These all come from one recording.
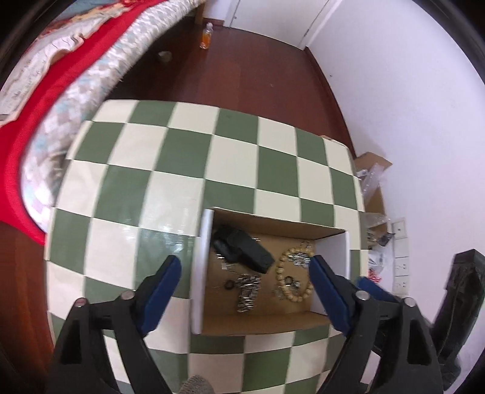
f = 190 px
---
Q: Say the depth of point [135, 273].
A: ~7.5 inches.
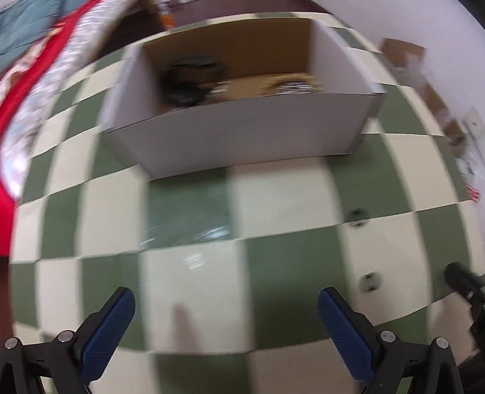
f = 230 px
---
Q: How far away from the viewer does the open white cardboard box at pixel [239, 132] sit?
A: ~5.6 inches.
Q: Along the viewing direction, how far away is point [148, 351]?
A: ~5.0 inches.
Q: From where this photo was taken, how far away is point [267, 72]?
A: ~8.7 inches.
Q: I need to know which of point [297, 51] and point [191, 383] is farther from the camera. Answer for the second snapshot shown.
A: Point [297, 51].
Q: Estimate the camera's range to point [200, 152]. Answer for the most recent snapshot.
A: ~6.2 inches.
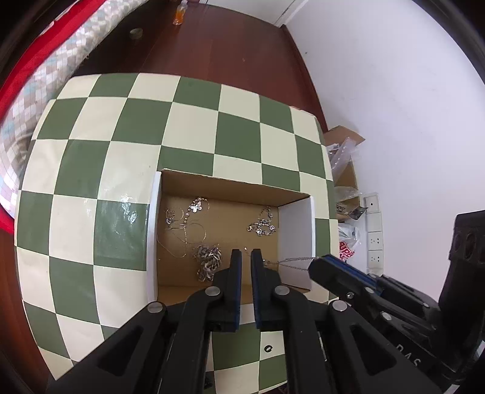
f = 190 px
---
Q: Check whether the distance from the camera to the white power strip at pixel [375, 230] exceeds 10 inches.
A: Yes.
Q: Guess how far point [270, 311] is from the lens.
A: ~2.7 inches.
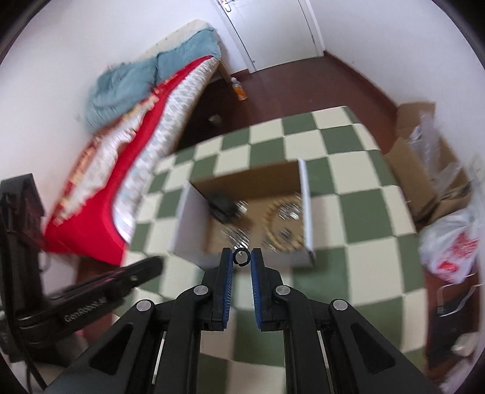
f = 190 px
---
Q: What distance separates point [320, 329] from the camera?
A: ~2.4 inches.
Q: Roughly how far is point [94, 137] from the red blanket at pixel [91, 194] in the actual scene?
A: ~67.4 inches.
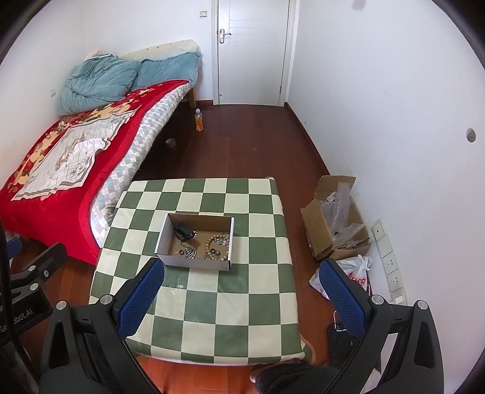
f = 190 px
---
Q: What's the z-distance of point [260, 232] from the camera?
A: ~20.7 inches.
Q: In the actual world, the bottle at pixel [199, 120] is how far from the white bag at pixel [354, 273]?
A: ~68.4 inches.
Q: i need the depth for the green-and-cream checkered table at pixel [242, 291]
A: ~16.6 inches.
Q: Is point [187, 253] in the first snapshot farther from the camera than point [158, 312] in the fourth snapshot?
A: Yes.
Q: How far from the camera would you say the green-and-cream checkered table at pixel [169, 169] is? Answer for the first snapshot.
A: ~9.5 inches.
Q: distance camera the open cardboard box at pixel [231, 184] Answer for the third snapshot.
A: ~7.4 inches.
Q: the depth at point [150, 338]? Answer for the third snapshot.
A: ~1.9 inches.
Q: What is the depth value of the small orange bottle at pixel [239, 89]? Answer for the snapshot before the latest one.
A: ~55.0 inches.
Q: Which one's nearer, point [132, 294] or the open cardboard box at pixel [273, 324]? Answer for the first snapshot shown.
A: Point [132, 294].
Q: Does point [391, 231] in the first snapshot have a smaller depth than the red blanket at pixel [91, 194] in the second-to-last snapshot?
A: No.
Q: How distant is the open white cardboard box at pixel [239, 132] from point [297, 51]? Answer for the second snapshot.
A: ~5.4 inches.
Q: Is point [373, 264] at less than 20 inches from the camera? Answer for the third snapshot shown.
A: No.
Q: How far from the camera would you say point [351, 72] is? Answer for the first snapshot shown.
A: ~36.6 inches.
